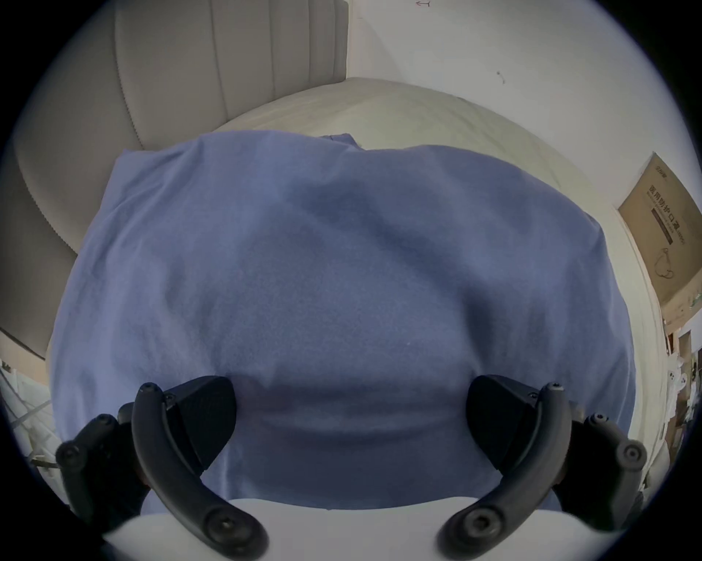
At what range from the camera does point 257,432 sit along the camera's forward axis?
3.02 inches

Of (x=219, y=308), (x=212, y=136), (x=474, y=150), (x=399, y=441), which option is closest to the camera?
(x=399, y=441)

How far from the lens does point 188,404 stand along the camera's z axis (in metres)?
0.05

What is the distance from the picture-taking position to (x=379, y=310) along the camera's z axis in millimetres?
93

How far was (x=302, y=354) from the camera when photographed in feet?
0.28

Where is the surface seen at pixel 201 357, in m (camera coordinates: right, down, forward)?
(-0.080, 0.040, 0.087)

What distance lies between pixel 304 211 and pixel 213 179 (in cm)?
9.0

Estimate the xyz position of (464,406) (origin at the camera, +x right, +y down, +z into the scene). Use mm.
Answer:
(55, 60, 79)

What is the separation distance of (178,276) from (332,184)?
110 mm

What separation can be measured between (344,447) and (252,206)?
0.457 ft

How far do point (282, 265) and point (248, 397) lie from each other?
0.222ft

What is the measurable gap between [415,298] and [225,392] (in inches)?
3.79

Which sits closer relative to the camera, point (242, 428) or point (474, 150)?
point (242, 428)

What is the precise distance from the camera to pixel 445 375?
0.273 ft

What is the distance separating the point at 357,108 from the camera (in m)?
0.23

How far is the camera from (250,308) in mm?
95

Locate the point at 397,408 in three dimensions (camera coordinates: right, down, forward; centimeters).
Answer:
(2.1, 5.8, 8.1)

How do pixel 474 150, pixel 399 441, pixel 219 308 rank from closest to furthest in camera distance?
pixel 399 441 < pixel 219 308 < pixel 474 150

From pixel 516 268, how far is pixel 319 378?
12.2 centimetres

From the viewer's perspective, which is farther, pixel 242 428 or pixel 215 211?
pixel 215 211

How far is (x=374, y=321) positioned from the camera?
0.09 m

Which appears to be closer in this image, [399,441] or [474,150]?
[399,441]

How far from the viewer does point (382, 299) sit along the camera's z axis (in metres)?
0.10
